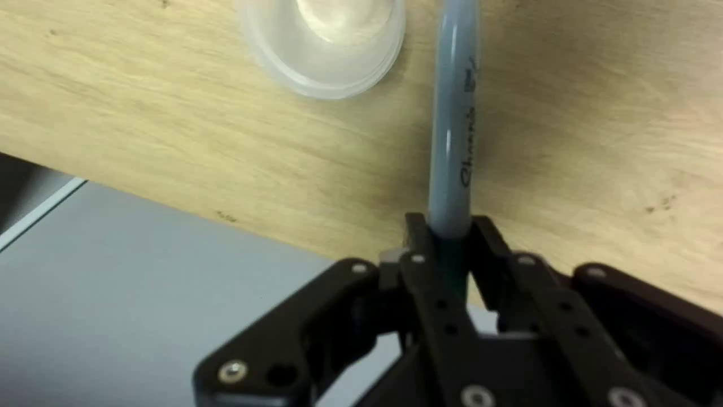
From the viewpoint of this photo, the spot at (615, 101) is 34.8 cm away.
From the viewpoint of this photo, the marker at (453, 118) is 14.3 cm away.
From the viewpoint of this photo, the spot at (516, 131) is 38.0 cm away.
